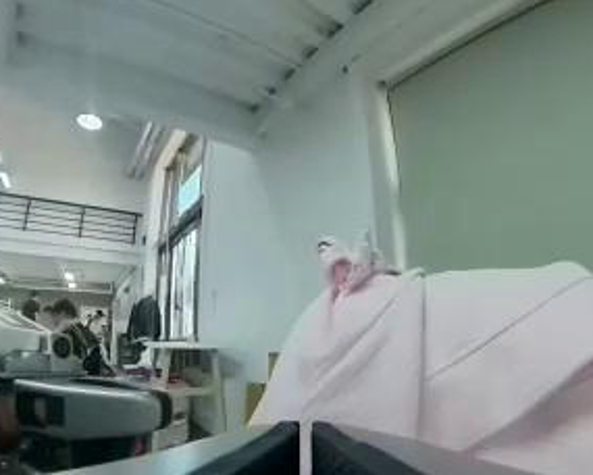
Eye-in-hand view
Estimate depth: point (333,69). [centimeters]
189.6 cm
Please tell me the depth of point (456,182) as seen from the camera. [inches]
55.9 in
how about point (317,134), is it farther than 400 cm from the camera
No
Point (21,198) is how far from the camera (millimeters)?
4166 mm
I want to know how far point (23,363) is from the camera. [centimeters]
16.8 cm
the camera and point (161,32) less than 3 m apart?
Yes
